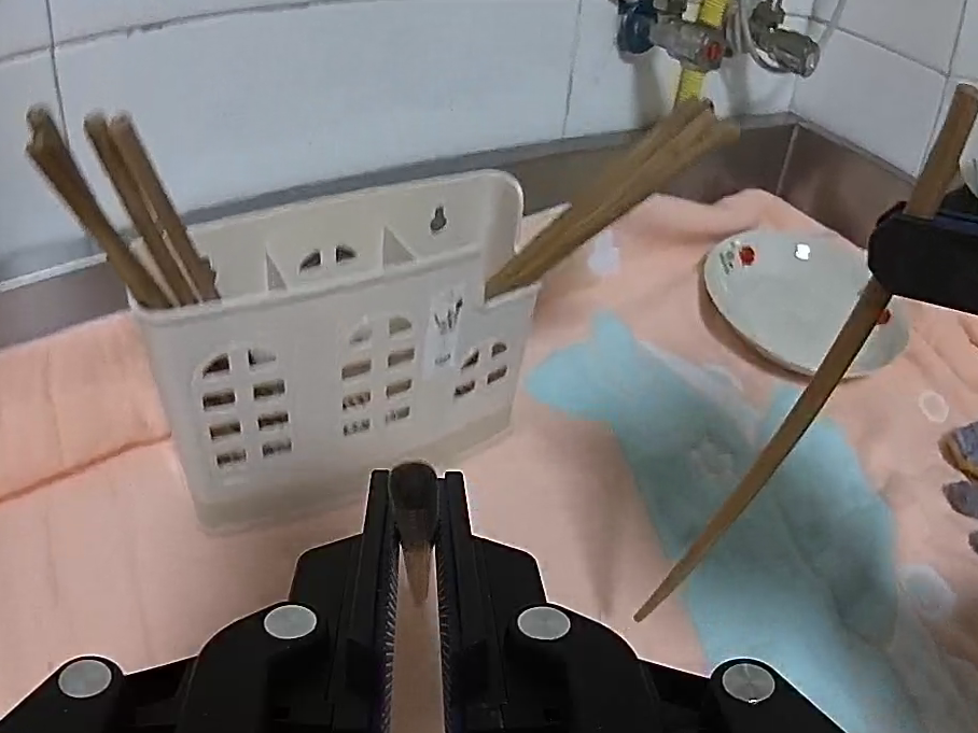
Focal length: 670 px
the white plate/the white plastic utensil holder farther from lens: white plate
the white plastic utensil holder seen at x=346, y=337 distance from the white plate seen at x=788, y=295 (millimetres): 414
